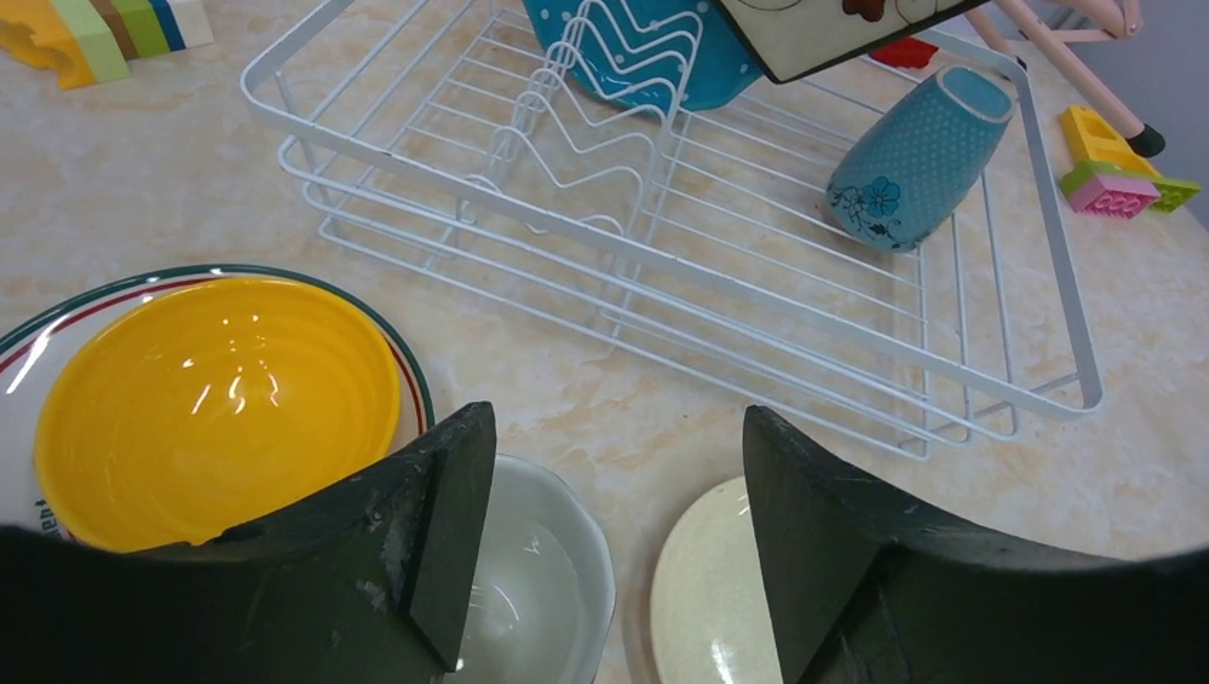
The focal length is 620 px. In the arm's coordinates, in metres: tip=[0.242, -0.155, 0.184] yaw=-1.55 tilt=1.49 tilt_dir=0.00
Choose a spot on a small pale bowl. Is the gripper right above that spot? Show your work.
Small pale bowl: pixel (548, 526)
Spot straight below the gripper: (573, 502)
Gap right in the image ≈ -0.006 m
Gap up in the image ≈ -0.004 m
Image right, in the arm's axes = (cos(yaw), sin(yaw)) = (cos(-1.55), sin(-1.55)) = (0.021, -1.000)
Image up, in the arm's axes = (-sin(yaw), cos(yaw)) = (1.000, 0.021)
Move = gap right × image right + gap up × image up = -0.006 × (0.021, -1.000) + (-0.004) × (1.000, 0.021) = (-0.004, 0.006) m
Target = tip + move = (0.242, -0.155) + (-0.004, 0.006) = (0.238, -0.149) m
Length of the move = √((-0.004)² + 0.006²) = 0.007 m
Lined up (within 0.02 m)? 0.007 < 0.02, so yes
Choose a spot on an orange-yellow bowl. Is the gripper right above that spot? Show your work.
Orange-yellow bowl: pixel (220, 406)
Spot straight below the gripper: (573, 502)
Gap right in the image ≈ -0.140 m
Gap up in the image ≈ 0.055 m
Image right, in the arm's axes = (cos(yaw), sin(yaw)) = (cos(-1.55), sin(-1.55)) = (0.021, -1.000)
Image up, in the arm's axes = (-sin(yaw), cos(yaw)) = (1.000, 0.021)
Move = gap right × image right + gap up × image up = -0.140 × (0.021, -1.000) + 0.055 × (1.000, 0.021) = (0.052, 0.141) m
Target = tip + move = (0.242, -0.155) + (0.052, 0.141) = (0.294, -0.014) m
Length of the move = √(0.052² + 0.141²) = 0.150 m
Lined up (within 0.02 m)? 0.150 ≥ 0.02, so no
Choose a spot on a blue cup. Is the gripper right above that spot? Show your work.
Blue cup: pixel (904, 177)
Spot straight below the gripper: (573, 502)
Gap right in the image ≈ 0.208 m
Gap up in the image ≈ 0.243 m
Image right, in the arm's axes = (cos(yaw), sin(yaw)) = (cos(-1.55), sin(-1.55)) = (0.021, -1.000)
Image up, in the arm's axes = (-sin(yaw), cos(yaw)) = (1.000, 0.021)
Move = gap right × image right + gap up × image up = 0.208 × (0.021, -1.000) + 0.243 × (1.000, 0.021) = (0.247, -0.203) m
Target = tip + move = (0.242, -0.155) + (0.247, -0.203) = (0.489, -0.358) m
Length of the move = √(0.247² + (-0.203)²) = 0.320 m
Lined up (within 0.02 m)? 0.320 ≥ 0.02, so no
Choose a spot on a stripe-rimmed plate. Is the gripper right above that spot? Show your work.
Stripe-rimmed plate: pixel (47, 338)
Spot straight below the gripper: (573, 502)
Gap right in the image ≈ -0.219 m
Gap up in the image ≈ 0.082 m
Image right, in the arm's axes = (cos(yaw), sin(yaw)) = (cos(-1.55), sin(-1.55)) = (0.021, -1.000)
Image up, in the arm's axes = (-sin(yaw), cos(yaw)) = (1.000, 0.021)
Move = gap right × image right + gap up × image up = -0.219 × (0.021, -1.000) + 0.082 × (1.000, 0.021) = (0.077, 0.221) m
Target = tip + move = (0.242, -0.155) + (0.077, 0.221) = (0.319, 0.066) m
Length of the move = √(0.077² + 0.221²) = 0.234 m
Lined up (within 0.02 m)? 0.234 ≥ 0.02, so no
